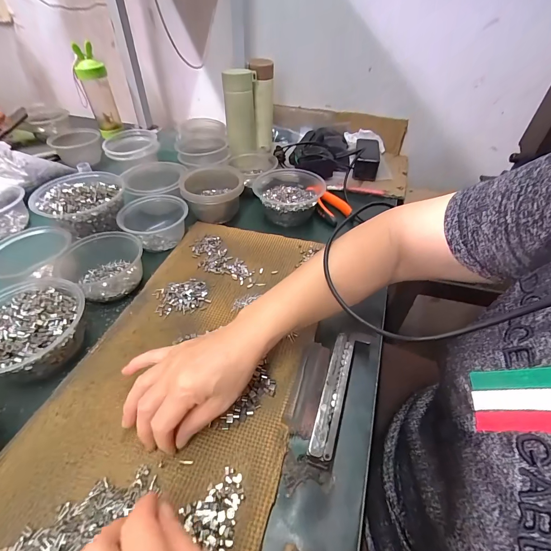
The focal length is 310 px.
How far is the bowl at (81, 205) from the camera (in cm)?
54.2
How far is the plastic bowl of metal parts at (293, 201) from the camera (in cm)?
61.7
